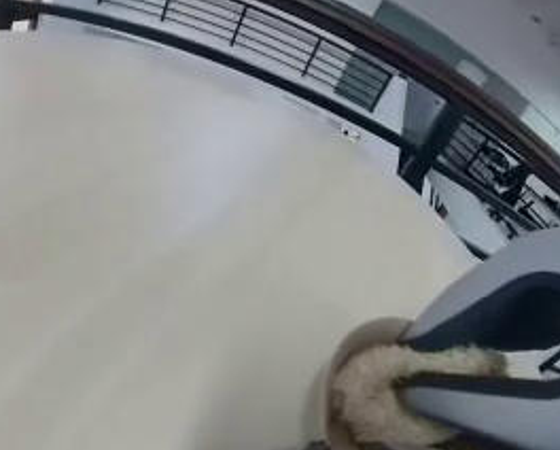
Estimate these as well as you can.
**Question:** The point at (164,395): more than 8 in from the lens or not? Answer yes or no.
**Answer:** No

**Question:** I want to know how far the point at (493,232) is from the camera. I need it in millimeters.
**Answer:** About 3916 mm.

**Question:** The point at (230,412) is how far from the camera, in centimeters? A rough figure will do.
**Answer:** The camera is 13 cm from the point at (230,412).

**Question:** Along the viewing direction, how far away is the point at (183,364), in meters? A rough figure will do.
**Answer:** I'd estimate 0.14 m.

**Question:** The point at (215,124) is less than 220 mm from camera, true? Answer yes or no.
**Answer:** No

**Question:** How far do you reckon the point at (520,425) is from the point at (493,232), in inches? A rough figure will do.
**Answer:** Around 190 in.

